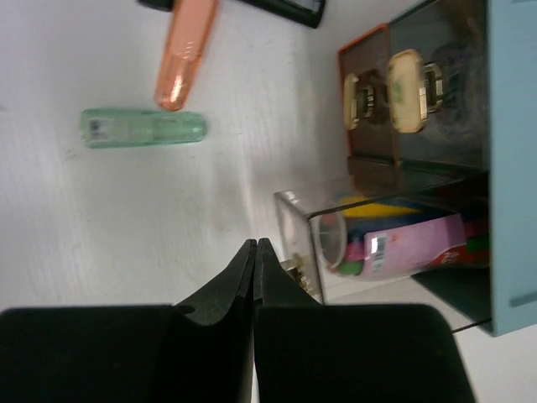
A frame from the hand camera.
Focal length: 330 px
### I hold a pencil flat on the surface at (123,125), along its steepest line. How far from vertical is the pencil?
82°

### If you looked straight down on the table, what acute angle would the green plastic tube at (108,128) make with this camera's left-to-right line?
2°

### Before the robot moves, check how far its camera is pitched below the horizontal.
74°

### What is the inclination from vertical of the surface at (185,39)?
88°

